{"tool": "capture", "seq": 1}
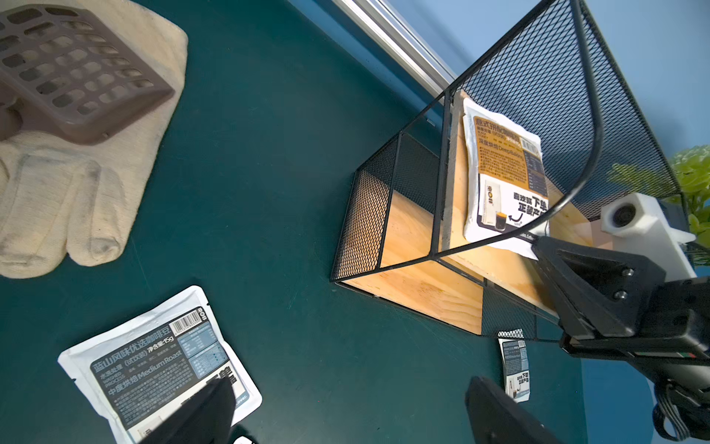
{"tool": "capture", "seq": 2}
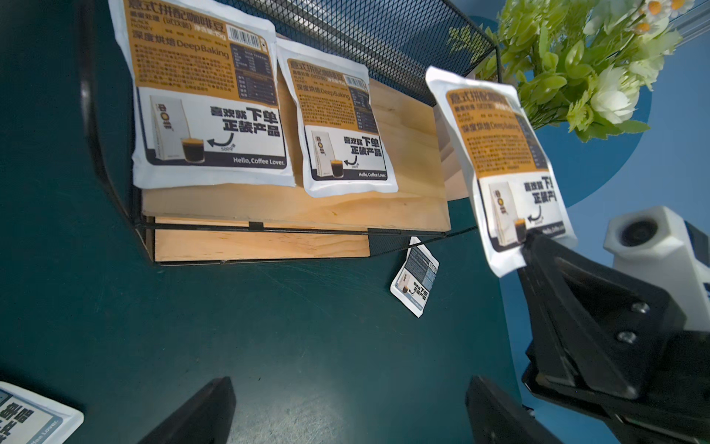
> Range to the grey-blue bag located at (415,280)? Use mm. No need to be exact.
461 mm.
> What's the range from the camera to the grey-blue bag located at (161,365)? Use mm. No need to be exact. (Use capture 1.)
203 mm.
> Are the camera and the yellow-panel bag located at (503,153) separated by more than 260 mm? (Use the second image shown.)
Nope.
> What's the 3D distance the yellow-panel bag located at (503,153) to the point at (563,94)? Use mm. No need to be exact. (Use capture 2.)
256 mm.
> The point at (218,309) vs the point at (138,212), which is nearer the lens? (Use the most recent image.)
The point at (138,212).
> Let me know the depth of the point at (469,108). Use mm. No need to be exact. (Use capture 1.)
205 mm.
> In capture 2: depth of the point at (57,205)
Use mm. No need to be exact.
232 mm.
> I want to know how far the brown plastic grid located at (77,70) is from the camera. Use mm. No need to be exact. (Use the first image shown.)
198 mm.
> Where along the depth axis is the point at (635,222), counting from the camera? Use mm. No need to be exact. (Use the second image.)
181 mm.
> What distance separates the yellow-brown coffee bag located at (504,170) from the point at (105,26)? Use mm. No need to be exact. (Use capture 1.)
366 mm.
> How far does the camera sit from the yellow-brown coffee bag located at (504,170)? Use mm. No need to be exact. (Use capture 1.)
194 mm.
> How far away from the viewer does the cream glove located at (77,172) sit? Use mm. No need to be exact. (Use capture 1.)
197 mm.
